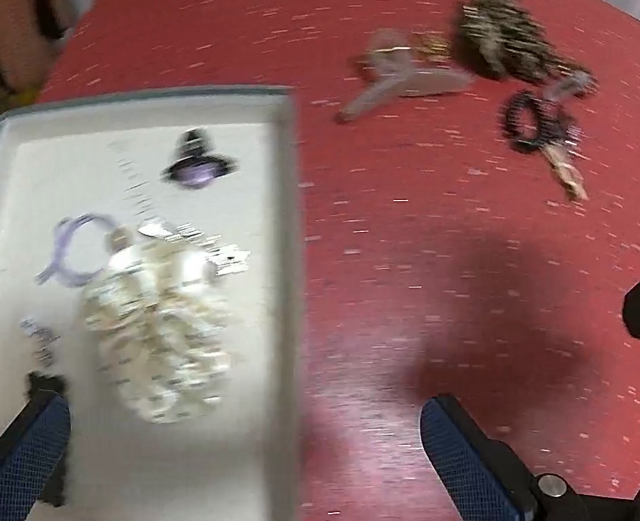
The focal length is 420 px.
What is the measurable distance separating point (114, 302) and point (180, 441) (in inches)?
3.39

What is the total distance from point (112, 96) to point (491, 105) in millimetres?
284

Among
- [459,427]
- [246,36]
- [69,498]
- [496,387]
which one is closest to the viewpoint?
[459,427]

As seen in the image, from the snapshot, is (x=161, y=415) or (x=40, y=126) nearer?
(x=161, y=415)

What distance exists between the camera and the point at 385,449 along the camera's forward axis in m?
0.22

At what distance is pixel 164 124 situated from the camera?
0.26 m

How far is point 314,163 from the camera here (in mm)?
272

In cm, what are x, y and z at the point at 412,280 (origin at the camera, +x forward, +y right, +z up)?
(25.4, 5.7, -1.2)

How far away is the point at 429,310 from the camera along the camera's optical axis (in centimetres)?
24.9

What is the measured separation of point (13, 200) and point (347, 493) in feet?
0.96

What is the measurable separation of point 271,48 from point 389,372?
0.25 meters

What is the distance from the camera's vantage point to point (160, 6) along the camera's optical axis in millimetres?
315

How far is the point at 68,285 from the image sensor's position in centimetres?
22.4

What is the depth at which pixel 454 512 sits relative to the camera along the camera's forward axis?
21.2 cm

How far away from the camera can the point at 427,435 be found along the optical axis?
0.350 ft

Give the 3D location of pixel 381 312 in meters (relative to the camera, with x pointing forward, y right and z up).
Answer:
(0.246, 0.037, -0.030)

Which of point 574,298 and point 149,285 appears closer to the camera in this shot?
point 149,285

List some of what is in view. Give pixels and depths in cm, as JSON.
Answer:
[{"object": "tray", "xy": [280, 325], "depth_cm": 23.3}]
